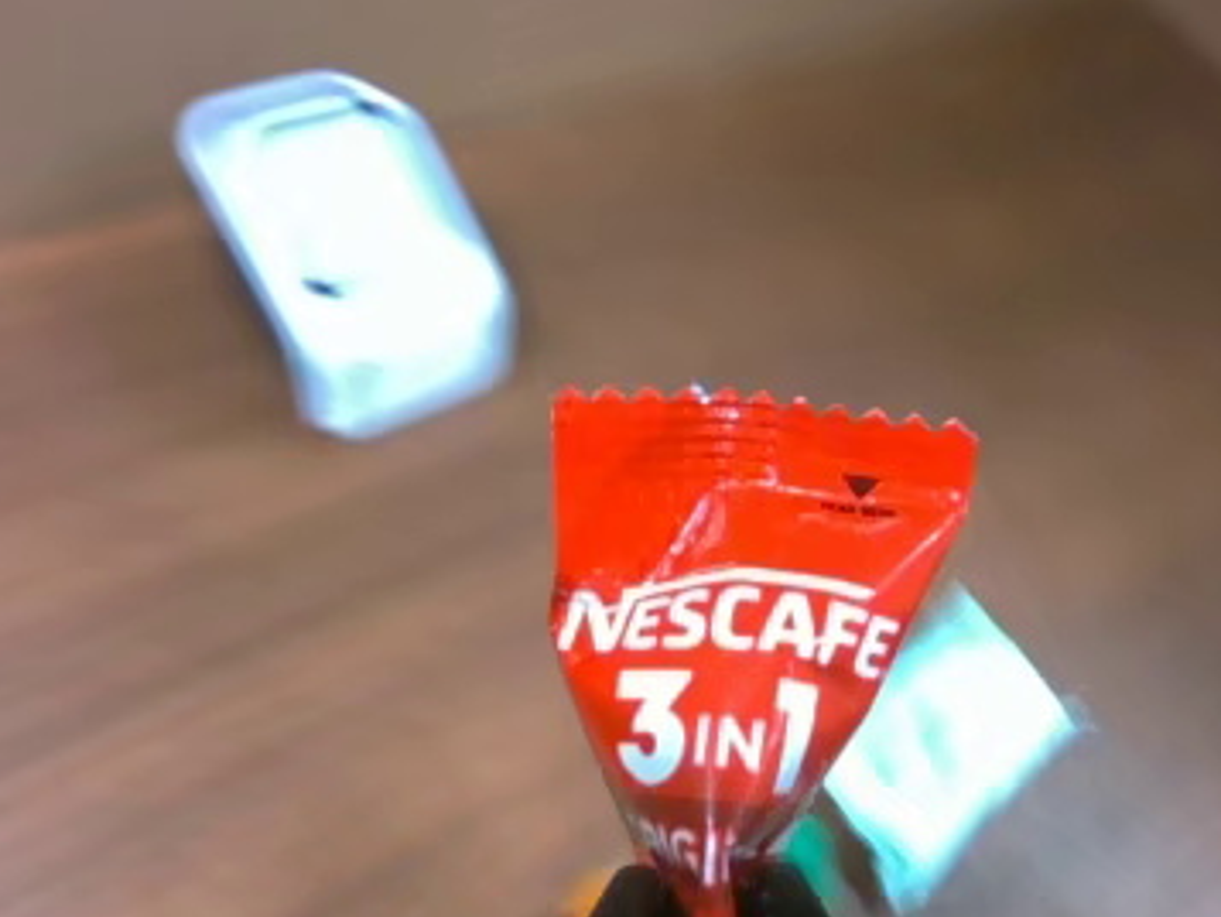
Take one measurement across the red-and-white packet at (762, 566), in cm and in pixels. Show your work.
Actual span: about 4.0 cm
Edge pixels: (757, 861), (765, 396)
Span in pixels = sqrt((765 - 757)^2 + (861 - 396)^2) = 465 px
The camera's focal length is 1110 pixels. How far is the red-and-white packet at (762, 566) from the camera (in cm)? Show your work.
Depth = focal length * actual span / span in pixels = 1110 * 4.0 / 465 = 9.5 cm
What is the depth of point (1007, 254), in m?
0.67
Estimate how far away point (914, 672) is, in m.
0.47
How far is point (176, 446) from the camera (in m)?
0.47
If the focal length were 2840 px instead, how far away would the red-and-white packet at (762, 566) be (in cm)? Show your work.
Depth = focal length * actual span / span in pixels = 2840 * 4.0 / 465 = 24.4 cm
